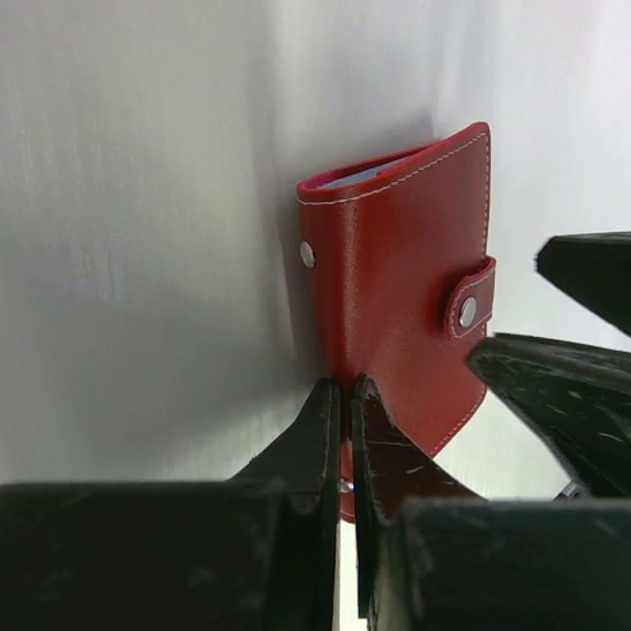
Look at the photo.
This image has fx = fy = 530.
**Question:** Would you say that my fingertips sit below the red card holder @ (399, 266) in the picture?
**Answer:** Yes.

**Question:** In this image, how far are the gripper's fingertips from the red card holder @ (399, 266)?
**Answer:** 38 millimeters.

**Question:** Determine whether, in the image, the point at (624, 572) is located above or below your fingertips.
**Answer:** Below.

